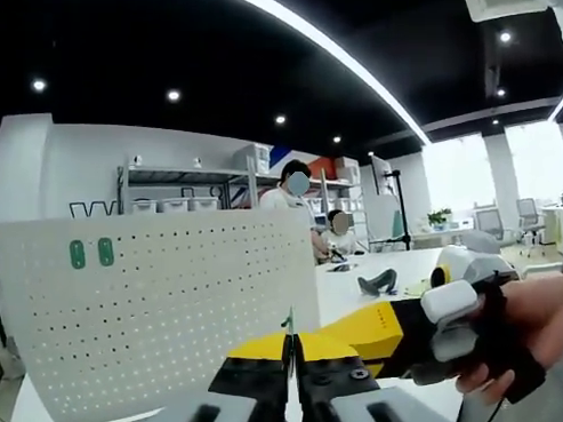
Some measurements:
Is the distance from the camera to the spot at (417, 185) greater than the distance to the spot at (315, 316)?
Yes

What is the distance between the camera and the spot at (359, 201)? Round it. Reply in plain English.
The distance between the lens and the spot at (359, 201) is 4.9 m.

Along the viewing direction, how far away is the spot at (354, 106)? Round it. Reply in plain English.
The estimated depth of the spot at (354, 106) from the camera is 3.8 m.

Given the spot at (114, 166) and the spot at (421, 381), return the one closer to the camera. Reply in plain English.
Between the spot at (114, 166) and the spot at (421, 381), the one that comes first in depth is the spot at (421, 381).

